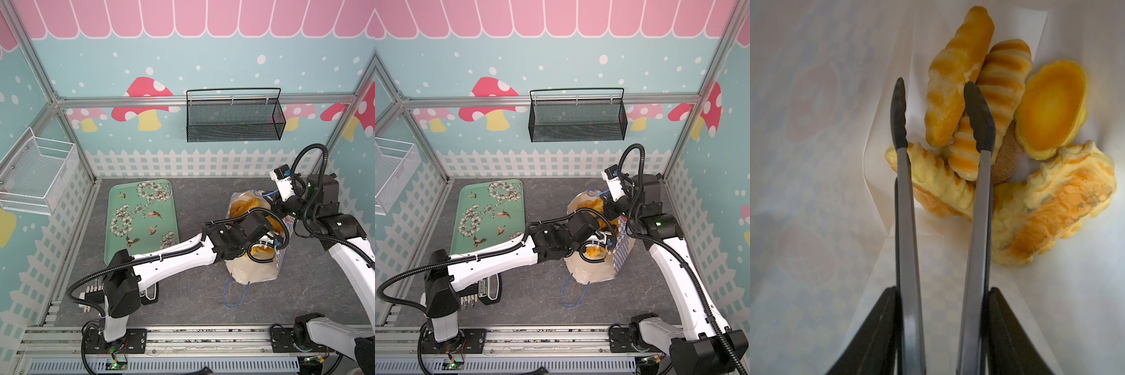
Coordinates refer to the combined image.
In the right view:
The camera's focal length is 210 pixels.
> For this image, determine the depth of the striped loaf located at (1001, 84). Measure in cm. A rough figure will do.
19
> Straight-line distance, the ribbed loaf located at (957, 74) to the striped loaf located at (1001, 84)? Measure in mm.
41
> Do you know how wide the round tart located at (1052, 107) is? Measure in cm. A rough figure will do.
6
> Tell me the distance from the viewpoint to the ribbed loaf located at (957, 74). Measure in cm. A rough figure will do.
18
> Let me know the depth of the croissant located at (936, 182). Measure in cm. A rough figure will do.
20
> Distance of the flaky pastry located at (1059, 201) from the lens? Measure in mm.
167
